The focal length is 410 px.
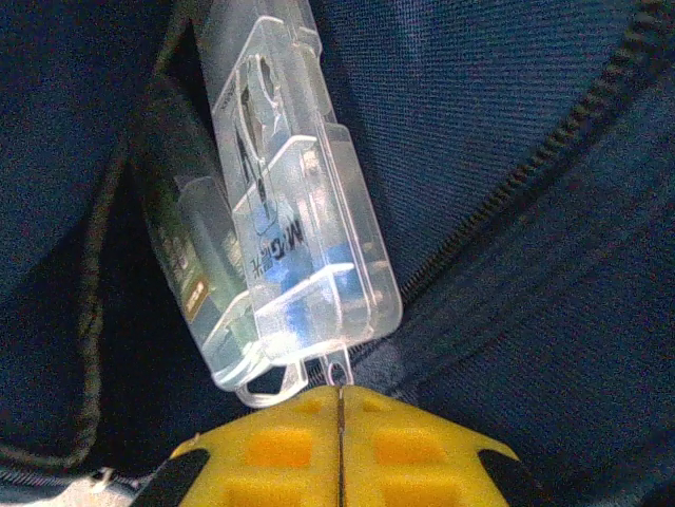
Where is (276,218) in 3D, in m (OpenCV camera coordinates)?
(-0.016, -0.008, 0.100)

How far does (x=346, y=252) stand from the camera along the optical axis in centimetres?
8.5

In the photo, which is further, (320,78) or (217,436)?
(320,78)

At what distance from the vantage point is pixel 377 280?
0.086m

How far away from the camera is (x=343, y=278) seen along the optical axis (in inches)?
3.32

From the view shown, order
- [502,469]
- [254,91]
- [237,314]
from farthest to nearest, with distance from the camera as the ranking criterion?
[237,314], [254,91], [502,469]

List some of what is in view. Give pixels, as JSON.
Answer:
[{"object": "clear packet", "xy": [301, 211]}]

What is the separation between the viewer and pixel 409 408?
78mm

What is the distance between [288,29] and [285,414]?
0.086 meters

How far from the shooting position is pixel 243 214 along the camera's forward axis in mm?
113

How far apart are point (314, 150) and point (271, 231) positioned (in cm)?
2.4

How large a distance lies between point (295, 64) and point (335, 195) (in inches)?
1.33

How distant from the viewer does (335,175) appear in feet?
0.289

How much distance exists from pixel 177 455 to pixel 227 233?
0.081m

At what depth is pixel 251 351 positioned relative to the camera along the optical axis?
12.6cm

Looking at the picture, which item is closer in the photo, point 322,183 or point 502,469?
point 502,469

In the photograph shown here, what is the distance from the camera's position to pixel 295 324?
0.095 meters

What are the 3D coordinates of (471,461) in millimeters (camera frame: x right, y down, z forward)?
(19, 31, 61)
